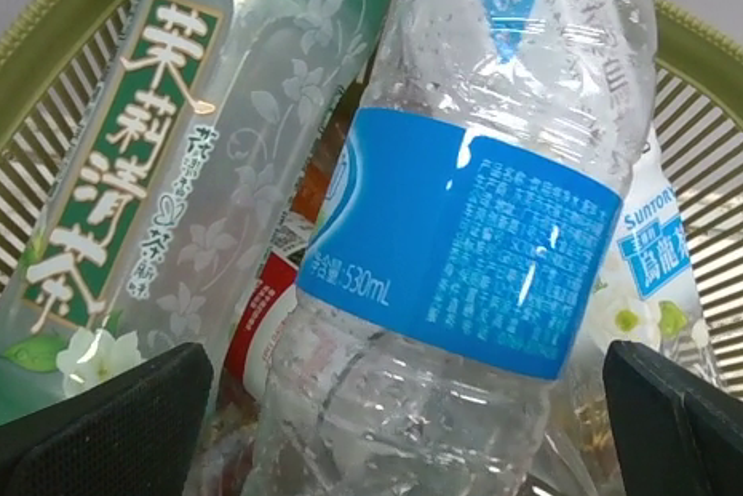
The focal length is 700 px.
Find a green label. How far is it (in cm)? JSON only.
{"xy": [67, 272], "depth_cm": 16.8}
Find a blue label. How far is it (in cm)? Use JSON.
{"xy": [459, 244], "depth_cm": 12.3}
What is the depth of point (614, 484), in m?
0.201
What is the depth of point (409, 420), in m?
0.133
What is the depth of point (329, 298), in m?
0.131
